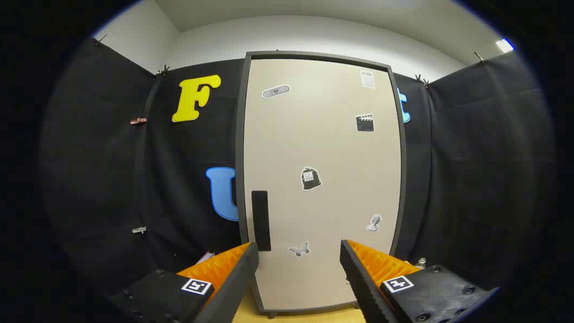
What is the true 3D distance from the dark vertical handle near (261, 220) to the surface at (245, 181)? roughly 9.3 centimeters
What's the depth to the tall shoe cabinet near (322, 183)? roughly 34.6 centimeters
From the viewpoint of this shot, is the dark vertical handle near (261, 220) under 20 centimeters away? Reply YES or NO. NO
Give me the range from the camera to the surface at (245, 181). roughly 33.8 centimeters
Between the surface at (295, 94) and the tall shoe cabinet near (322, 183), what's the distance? roughly 21.8 centimeters
